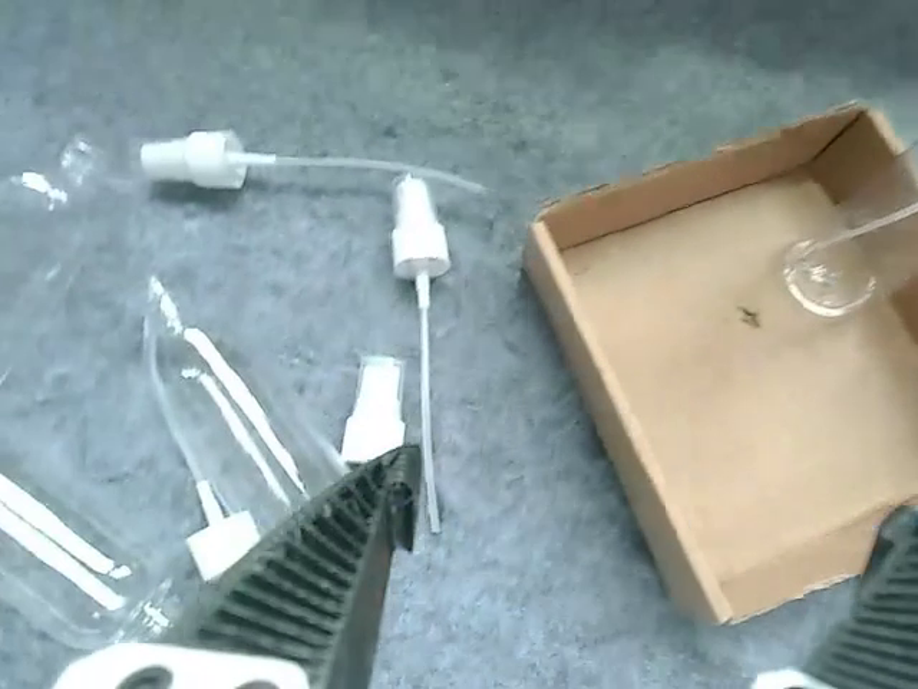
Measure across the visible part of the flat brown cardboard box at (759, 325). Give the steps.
Real size ≈ 16.4 cm
Opposite edges: (704, 158), (844, 578)
Size in pixels = √((844 - 704)² + (578 - 158)²) = 443 px
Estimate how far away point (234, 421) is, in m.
0.261
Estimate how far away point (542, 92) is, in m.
0.314
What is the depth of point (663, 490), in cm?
21.8
